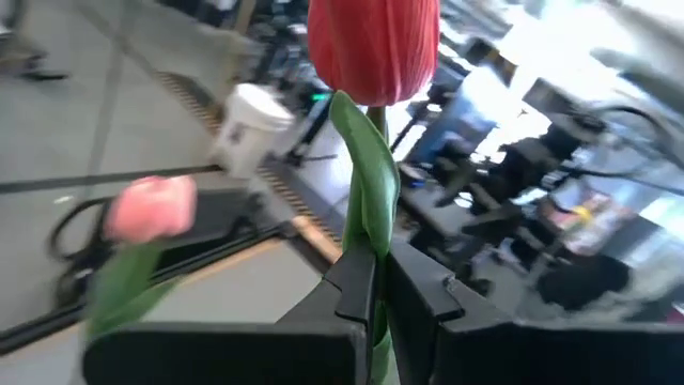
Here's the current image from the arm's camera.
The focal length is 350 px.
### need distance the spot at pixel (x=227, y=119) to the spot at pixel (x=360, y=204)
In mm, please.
2674 mm

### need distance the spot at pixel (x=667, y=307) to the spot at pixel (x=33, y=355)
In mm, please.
4382 mm

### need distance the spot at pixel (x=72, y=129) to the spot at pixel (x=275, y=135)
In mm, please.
1221 mm

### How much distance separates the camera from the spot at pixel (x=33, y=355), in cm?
39 cm

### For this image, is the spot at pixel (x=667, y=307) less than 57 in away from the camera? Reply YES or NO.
NO

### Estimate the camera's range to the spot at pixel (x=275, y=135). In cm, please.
258 cm

